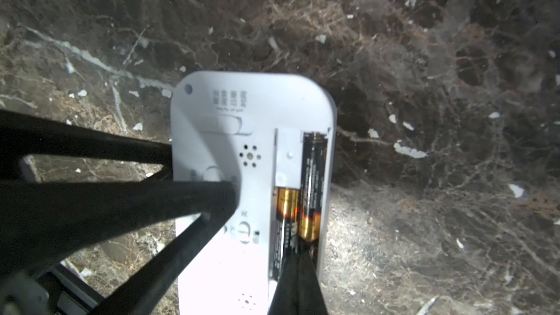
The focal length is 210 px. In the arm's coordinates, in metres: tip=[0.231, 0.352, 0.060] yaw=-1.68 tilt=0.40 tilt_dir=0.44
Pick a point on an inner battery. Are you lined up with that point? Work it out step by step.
Inner battery: at (286, 209)
Where the gripper would land: (310, 217)
Offset right in the image ~ -0.005 m
Offset up in the image ~ 0.024 m
Image right, in the arm's axes = (cos(yaw), sin(yaw)) = (cos(-1.68), sin(-1.68)) = (-0.109, -0.994)
Image up, in the arm's axes = (-sin(yaw), cos(yaw)) = (0.994, -0.109)
Move = offset right * image right + offset up * image up = -0.005 * (-0.109, -0.994) + 0.024 * (0.994, -0.109) = (0.024, 0.002) m
New position = tip + move = (0.231, 0.352) + (0.024, 0.002) = (0.255, 0.354) m
Length of the move = sqrt(0.024**2 + 0.002**2) = 0.024 m
Lined up (within 0.02 m)? 0.024 >= 0.02, so no
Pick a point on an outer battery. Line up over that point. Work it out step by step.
Outer battery: at (313, 174)
Where the gripper would land: (310, 217)
Offset right in the image ~ 0.008 m
Offset up in the image ~ 0.040 m
Image right, in the arm's axes = (cos(yaw), sin(yaw)) = (cos(-1.68), sin(-1.68)) = (-0.109, -0.994)
Image up, in the arm's axes = (-sin(yaw), cos(yaw)) = (0.994, -0.109)
Move = offset right * image right + offset up * image up = 0.008 * (-0.109, -0.994) + 0.040 * (0.994, -0.109) = (0.039, -0.012) m
New position = tip + move = (0.231, 0.352) + (0.039, -0.012) = (0.270, 0.340) m
Length of the move = sqrt(0.039**2 + (-0.012)**2) = 0.041 m
Lined up already (within 0.02 m)? 0.041 >= 0.02, so no
